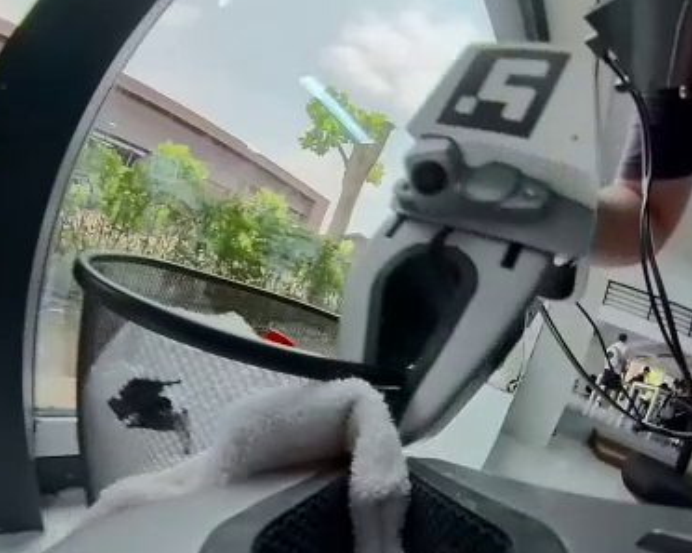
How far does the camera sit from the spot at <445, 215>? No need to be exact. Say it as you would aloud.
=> One hundred thirty-six millimetres.
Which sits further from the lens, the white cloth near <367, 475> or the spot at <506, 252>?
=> The spot at <506, 252>.
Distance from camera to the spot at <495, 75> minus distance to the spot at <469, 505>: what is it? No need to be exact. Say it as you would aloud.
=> Fifty-eight millimetres.
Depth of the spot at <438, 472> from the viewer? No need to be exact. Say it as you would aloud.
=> Eighty millimetres.
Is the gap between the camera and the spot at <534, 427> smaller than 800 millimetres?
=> Nope.
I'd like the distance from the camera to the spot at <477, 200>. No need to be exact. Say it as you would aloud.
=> One hundred twenty-one millimetres.
